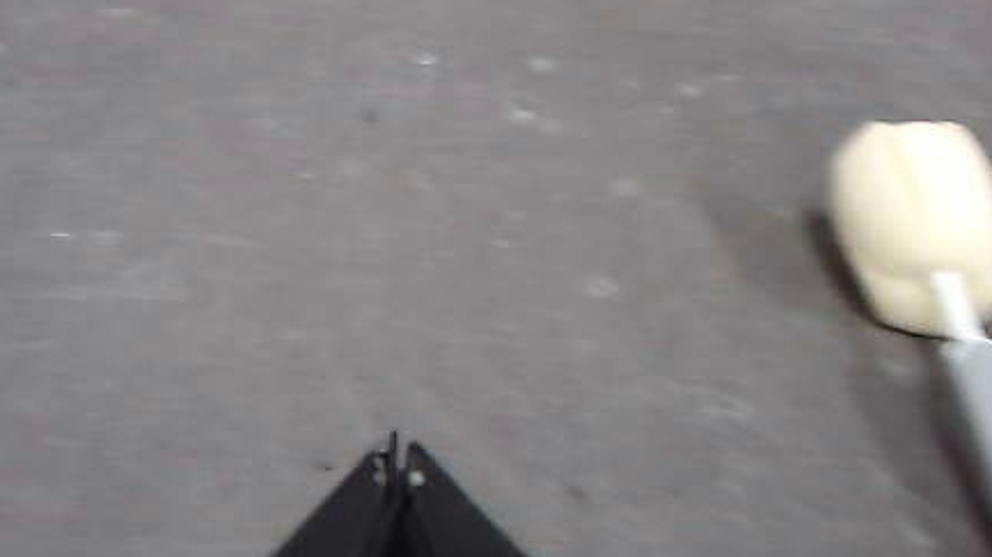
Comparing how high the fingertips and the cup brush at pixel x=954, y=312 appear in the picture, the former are lower.
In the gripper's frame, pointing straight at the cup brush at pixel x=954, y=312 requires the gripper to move down.
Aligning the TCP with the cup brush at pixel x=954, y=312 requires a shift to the right.
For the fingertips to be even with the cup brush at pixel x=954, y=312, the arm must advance 20.5cm.
